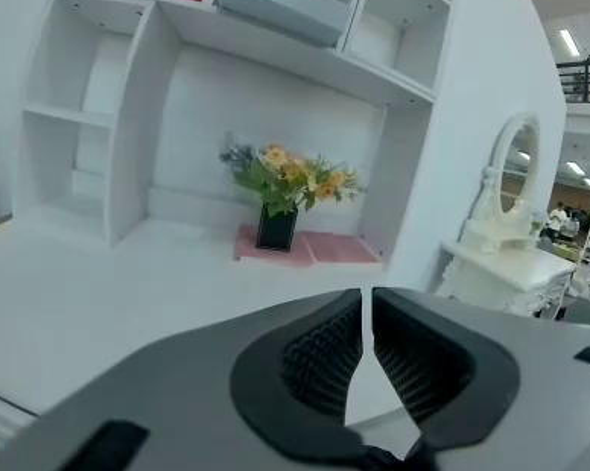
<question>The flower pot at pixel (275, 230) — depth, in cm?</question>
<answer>Approximately 58.2 centimeters.</answer>
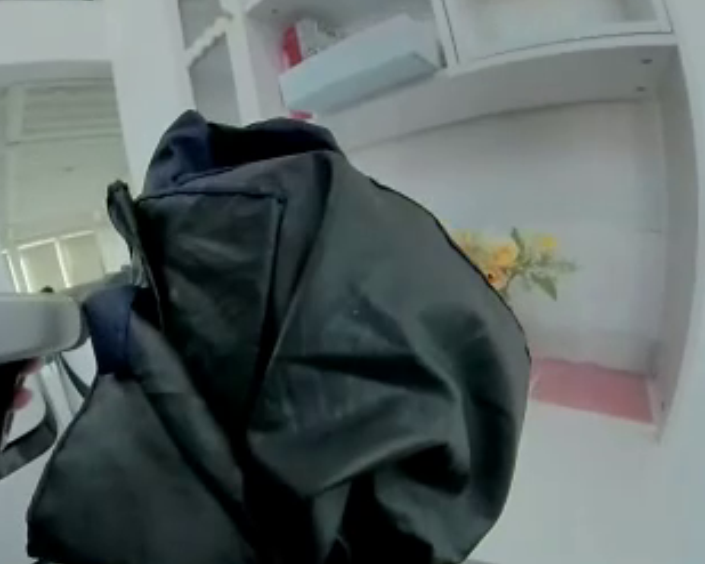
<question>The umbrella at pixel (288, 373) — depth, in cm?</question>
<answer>Approximately 7.1 centimeters.</answer>
